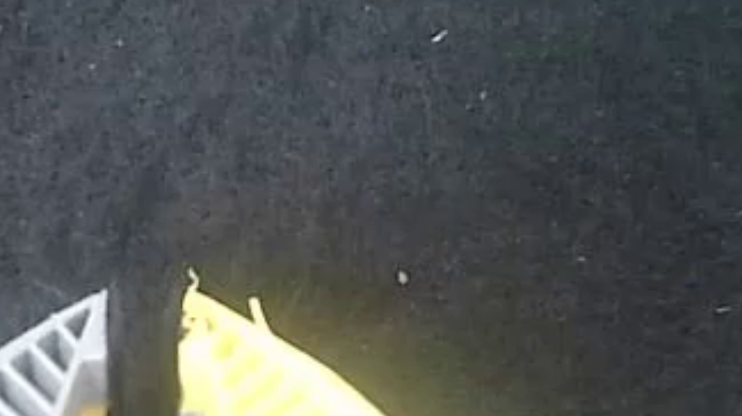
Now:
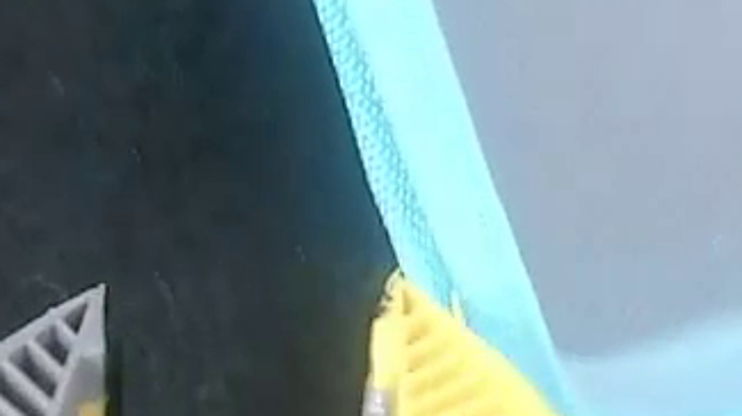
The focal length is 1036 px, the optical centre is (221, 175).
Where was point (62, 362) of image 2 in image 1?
on the gripper
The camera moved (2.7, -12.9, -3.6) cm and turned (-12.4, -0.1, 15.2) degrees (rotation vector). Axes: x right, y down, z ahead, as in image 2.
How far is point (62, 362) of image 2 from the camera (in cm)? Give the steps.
Match in image 1: it moves with the camera, so can't triangulate
Depth by eye ≈ 11.8 cm
